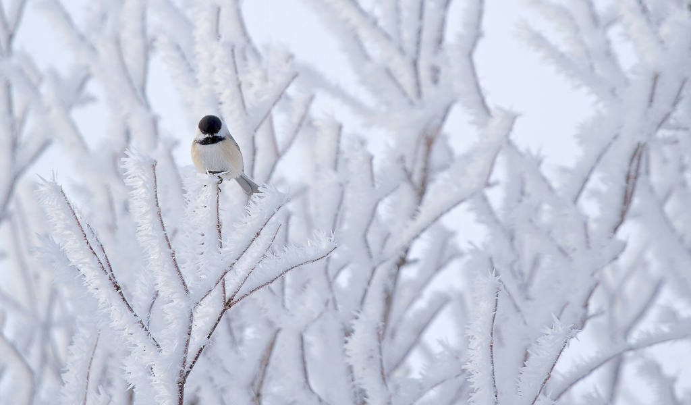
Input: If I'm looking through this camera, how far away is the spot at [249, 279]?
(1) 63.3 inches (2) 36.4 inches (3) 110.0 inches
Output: (2) 36.4 inches
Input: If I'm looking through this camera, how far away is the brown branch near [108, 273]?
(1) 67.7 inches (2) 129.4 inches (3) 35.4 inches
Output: (3) 35.4 inches
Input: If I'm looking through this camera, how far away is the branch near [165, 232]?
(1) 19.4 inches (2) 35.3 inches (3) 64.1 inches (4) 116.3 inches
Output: (2) 35.3 inches
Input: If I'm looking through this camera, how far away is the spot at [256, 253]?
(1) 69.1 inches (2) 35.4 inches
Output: (2) 35.4 inches
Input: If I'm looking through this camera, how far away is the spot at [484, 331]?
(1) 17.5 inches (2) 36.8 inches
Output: (2) 36.8 inches
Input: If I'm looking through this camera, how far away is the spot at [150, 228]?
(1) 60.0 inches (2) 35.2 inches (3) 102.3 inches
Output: (2) 35.2 inches
